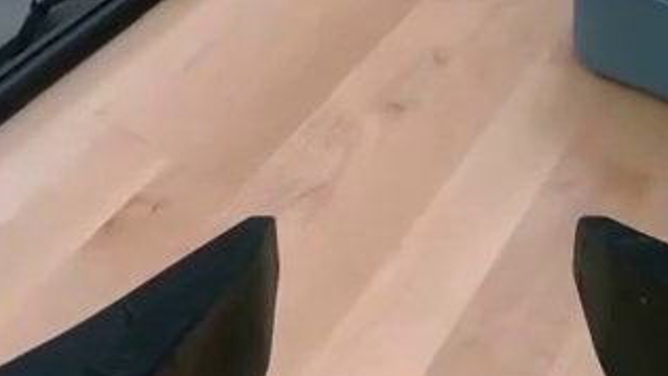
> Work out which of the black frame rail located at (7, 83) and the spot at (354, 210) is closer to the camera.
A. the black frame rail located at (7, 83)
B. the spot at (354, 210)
B.
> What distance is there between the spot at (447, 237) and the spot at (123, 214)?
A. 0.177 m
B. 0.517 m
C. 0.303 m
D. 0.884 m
A.
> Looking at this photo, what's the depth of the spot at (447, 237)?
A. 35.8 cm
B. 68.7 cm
A.
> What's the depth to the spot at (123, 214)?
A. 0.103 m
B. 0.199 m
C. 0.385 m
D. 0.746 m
C.
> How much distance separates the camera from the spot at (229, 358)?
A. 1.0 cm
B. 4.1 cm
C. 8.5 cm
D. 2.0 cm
C.
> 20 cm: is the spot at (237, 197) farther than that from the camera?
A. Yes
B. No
A.
